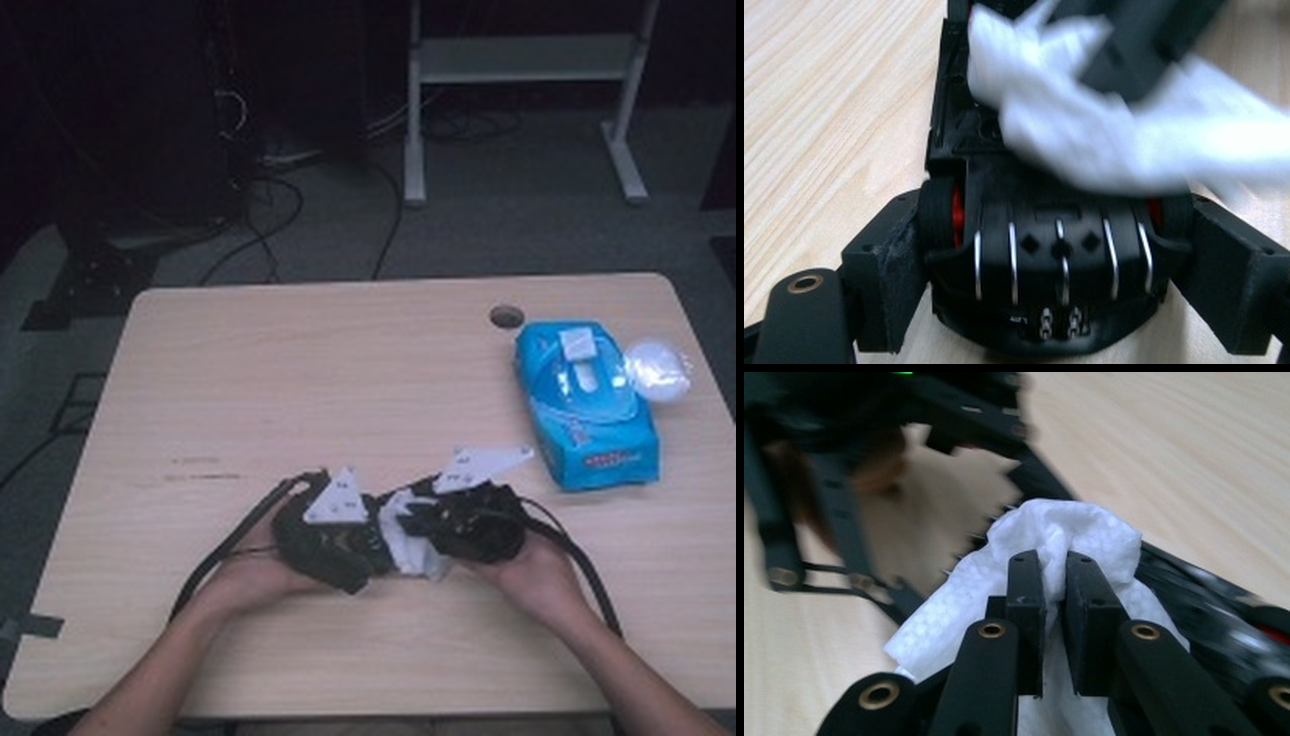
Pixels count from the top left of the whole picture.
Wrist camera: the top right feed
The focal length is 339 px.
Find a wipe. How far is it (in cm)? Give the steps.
Position in the image: (1122, 140)
Opposite edges: (970, 49), (1270, 180)
Size in pixels = sqrt((1270 - 970)^2 + (180 - 49)^2) = 327 px
True size: about 6.8 cm
Depth = focal length * true size / size in pixels = 339 * 6.8 / 327 = 7.0 cm
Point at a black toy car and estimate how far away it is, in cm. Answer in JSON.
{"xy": [1054, 233], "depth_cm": 7.2}
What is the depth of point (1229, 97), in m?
0.075
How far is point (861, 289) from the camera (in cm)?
6.3
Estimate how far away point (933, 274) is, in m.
0.083
